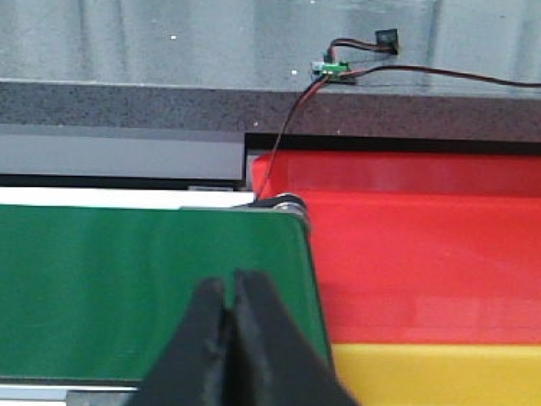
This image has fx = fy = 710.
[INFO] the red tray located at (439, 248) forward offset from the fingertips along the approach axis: 366 millimetres
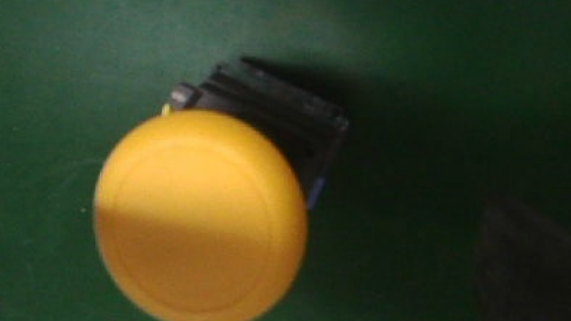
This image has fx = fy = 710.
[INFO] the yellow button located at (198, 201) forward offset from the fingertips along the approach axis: 11 millimetres
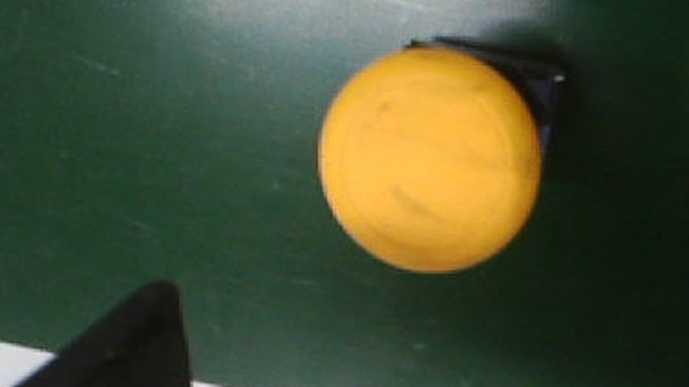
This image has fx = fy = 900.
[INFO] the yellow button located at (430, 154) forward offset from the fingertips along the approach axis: 32 millimetres
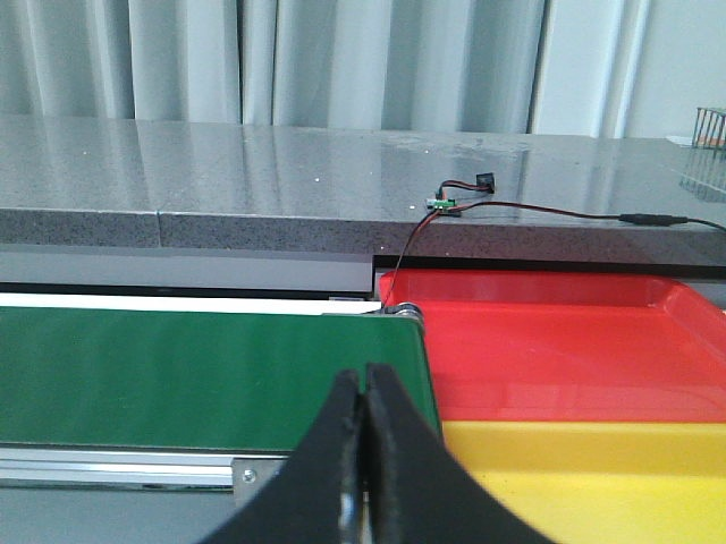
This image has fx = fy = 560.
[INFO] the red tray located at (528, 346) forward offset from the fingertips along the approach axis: 365 millimetres
